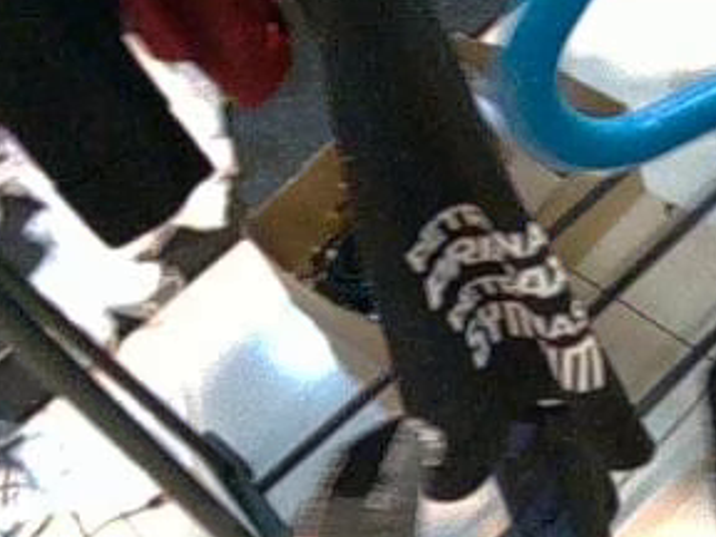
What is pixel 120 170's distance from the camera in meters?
0.568

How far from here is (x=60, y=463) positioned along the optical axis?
3.959 ft

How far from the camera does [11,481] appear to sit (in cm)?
122.0

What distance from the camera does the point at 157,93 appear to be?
579 millimetres
